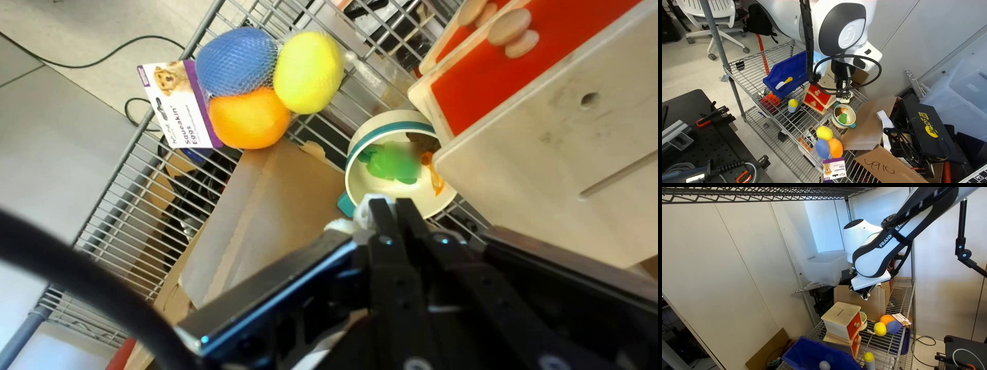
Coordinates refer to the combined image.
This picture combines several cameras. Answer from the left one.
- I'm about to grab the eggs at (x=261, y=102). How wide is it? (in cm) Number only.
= 8.3
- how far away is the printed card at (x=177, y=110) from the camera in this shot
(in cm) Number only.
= 42.3
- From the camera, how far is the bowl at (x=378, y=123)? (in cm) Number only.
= 39.1
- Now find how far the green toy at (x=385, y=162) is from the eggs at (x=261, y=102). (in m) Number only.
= 0.150
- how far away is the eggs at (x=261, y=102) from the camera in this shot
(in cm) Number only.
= 37.2
